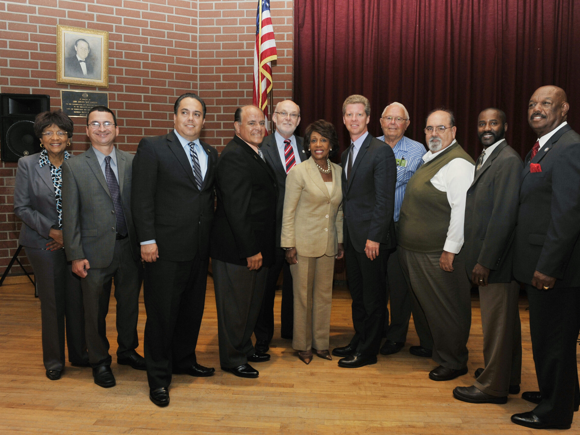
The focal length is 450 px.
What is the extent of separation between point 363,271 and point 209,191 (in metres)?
1.15

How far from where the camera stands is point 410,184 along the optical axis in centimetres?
293

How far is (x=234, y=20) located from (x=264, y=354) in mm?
4287

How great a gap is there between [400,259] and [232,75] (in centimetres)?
373

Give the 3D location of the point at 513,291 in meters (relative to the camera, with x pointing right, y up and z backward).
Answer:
(1.23, -0.40, -2.40)

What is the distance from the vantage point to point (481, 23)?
5.30 meters

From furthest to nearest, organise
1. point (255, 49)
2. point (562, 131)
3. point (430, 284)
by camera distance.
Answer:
point (255, 49) > point (430, 284) > point (562, 131)

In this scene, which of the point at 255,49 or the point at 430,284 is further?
the point at 255,49

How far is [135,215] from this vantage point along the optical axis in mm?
2565

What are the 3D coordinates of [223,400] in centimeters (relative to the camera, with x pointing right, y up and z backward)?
(-39, -107, -261)

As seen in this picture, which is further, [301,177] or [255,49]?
[255,49]

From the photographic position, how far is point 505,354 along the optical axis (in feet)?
8.05

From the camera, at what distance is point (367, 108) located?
3082 millimetres

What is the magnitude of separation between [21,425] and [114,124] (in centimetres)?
180

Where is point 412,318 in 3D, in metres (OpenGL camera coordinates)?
(1.19, -0.98, -4.28)

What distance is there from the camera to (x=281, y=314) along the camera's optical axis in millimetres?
3627

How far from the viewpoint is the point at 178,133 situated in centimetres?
270

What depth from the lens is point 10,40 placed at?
5.16 metres

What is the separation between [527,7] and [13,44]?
235 inches

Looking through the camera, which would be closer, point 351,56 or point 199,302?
point 199,302

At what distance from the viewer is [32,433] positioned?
2299 millimetres

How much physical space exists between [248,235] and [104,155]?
3.46 ft

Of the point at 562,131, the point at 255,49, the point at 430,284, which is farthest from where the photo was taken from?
the point at 255,49
